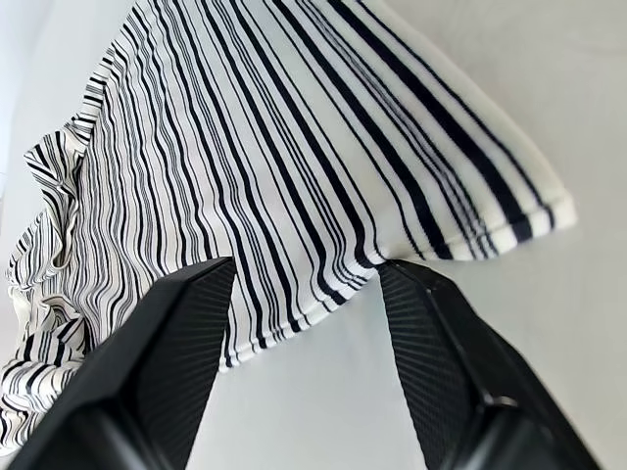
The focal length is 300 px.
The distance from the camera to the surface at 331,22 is 0.127 m.
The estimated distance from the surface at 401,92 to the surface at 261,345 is 0.116 m.
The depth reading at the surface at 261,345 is 0.136 m.
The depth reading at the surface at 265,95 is 0.145 m.
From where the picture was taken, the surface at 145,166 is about 0.210 m away.
